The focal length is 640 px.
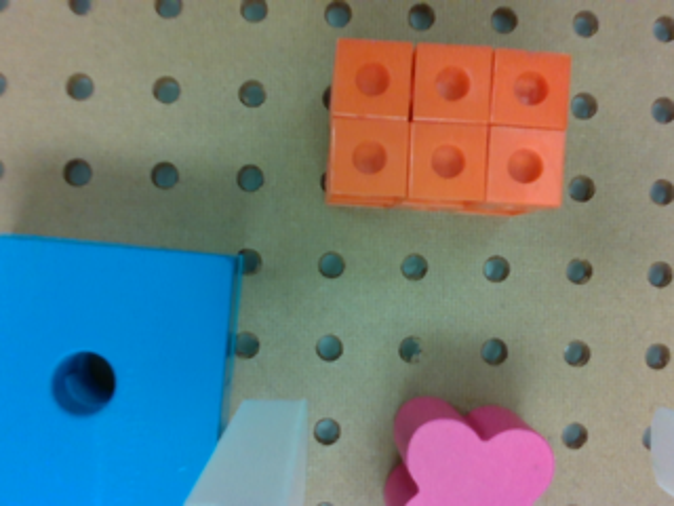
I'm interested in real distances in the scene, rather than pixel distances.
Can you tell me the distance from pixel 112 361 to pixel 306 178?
7.4cm

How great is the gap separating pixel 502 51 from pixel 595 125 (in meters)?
0.055

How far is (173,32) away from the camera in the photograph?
0.189m

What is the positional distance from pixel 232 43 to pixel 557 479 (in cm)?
16.1

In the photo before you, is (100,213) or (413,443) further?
(100,213)

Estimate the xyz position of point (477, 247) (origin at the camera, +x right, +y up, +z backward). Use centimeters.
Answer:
(4.1, 0.1, -19.3)

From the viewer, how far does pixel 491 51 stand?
15.5 centimetres

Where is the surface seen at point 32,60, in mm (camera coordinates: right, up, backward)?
(-88, 55, -187)

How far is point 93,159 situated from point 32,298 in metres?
0.049

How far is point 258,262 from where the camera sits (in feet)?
0.628

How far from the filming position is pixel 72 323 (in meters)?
0.158

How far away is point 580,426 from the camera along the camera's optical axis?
0.648 ft

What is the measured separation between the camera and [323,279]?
19.1 centimetres

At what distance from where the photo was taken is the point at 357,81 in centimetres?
15.5

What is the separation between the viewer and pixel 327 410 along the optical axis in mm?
191

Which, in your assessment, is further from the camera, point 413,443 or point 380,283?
point 380,283

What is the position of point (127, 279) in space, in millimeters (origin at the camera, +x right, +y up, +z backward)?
(-52, -7, -159)

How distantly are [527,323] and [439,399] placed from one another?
1.37 inches

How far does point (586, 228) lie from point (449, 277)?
4.4cm

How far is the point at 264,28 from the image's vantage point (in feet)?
0.623
